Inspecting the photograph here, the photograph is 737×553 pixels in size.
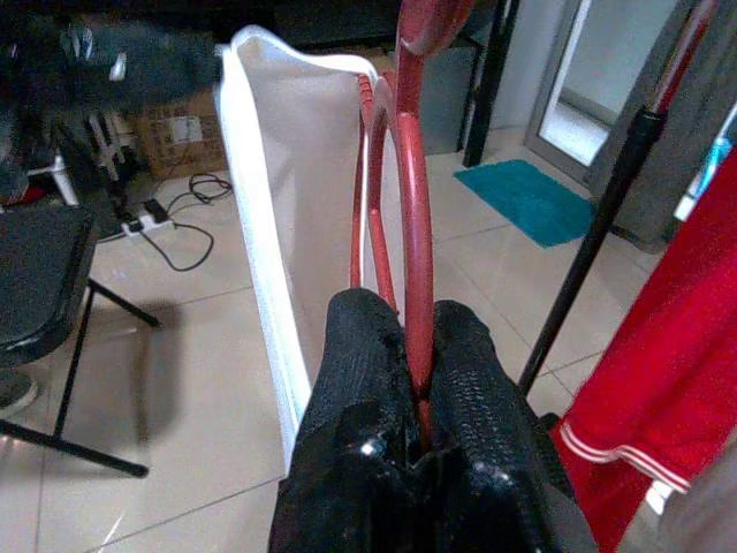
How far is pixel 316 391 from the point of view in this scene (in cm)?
6.7

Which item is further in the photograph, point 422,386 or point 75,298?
point 75,298

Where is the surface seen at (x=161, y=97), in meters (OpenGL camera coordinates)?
(-0.089, 0.077, -0.200)

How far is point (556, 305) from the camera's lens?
0.668m

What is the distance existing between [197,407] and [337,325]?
3.377ft

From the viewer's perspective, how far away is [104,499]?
0.868m

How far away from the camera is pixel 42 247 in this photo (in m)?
0.834

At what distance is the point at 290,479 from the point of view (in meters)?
0.060

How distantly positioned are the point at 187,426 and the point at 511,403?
1.032 meters

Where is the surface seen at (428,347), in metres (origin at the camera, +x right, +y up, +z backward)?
(0.010, -0.011, -0.071)

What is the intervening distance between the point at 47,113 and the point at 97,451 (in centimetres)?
88.7

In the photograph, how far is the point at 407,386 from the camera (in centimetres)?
6.7

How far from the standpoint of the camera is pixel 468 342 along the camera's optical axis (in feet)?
0.239

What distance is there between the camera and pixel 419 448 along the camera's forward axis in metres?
0.062

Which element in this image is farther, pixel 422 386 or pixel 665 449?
pixel 665 449

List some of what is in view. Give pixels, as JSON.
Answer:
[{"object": "red hanger", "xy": [415, 230]}]

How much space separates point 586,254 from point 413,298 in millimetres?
595

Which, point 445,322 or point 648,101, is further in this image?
point 648,101
